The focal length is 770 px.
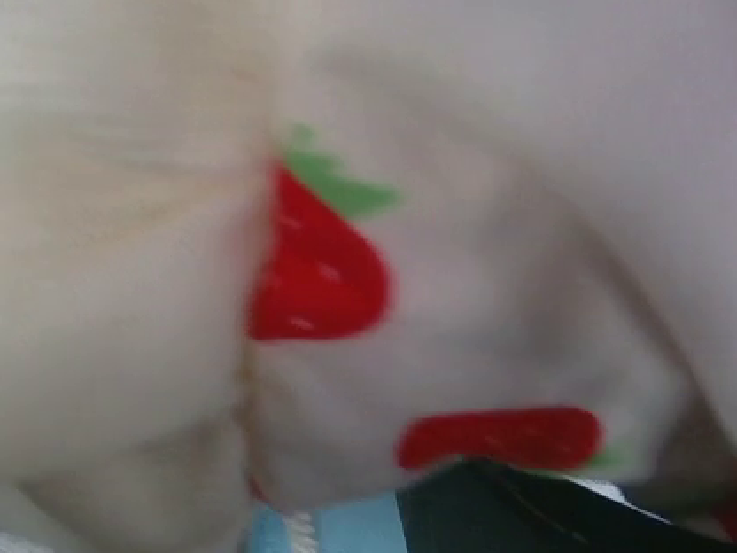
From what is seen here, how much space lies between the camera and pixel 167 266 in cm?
7.4

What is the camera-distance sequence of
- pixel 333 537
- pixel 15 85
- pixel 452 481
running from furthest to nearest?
pixel 333 537, pixel 452 481, pixel 15 85

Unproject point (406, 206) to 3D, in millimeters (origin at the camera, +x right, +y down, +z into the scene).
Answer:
(3, -7, 77)

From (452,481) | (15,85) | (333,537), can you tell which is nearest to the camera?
(15,85)

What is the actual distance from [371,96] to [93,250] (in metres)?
0.030

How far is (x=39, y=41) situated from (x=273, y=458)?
0.053m

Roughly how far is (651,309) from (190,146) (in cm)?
4.8

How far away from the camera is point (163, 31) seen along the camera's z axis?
7.1 centimetres

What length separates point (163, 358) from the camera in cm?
7.7

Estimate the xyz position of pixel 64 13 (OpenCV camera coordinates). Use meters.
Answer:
(-0.028, -0.025, 0.070)

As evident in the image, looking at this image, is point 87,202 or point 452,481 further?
point 452,481

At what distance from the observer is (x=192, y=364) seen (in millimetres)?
79

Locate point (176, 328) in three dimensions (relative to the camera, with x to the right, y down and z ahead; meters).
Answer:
(-0.020, 0.005, 0.076)

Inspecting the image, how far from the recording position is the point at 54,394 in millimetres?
76

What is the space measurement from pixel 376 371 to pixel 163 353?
2.3 cm

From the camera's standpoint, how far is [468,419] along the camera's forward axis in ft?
0.293

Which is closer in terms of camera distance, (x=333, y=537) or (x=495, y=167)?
(x=495, y=167)

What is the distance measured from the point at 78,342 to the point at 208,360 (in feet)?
0.045

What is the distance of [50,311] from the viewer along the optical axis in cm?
7.3

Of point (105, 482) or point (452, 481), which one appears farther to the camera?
point (452, 481)

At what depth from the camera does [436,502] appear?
12.3 cm

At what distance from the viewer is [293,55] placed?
0.073 m

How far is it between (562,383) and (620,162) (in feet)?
0.085
